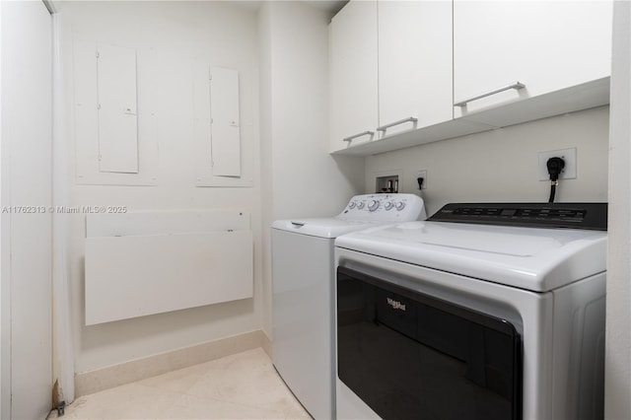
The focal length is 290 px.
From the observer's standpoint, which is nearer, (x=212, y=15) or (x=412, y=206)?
(x=412, y=206)

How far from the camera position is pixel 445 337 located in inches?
28.4

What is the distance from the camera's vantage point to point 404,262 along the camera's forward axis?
0.84 m

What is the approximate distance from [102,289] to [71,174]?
65 centimetres

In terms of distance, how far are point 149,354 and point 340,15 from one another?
7.82 feet

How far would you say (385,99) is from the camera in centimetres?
142

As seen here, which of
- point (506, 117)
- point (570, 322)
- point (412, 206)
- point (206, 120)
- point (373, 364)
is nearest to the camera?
point (570, 322)

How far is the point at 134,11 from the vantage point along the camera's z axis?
1.70 m

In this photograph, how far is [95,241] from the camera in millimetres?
1554

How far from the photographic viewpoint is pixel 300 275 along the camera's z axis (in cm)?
140

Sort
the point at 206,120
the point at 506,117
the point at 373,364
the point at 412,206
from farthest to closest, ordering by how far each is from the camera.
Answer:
the point at 206,120 → the point at 412,206 → the point at 506,117 → the point at 373,364

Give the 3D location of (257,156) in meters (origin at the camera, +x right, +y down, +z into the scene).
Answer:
(-0.41, -0.38, 2.02)

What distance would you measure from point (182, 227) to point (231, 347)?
2.90ft

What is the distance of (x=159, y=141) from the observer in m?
1.75

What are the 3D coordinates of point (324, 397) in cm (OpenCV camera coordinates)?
(4, 82, 125)

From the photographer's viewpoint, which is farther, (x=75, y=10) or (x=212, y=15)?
(x=212, y=15)

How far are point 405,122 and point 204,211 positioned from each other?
1.32 metres

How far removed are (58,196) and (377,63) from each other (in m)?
1.78

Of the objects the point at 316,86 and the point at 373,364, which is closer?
the point at 373,364

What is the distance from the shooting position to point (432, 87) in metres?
1.19

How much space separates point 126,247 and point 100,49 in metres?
1.12

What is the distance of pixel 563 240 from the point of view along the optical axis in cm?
74

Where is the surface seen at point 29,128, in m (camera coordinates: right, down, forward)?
(-1.24, -0.35, 1.24)
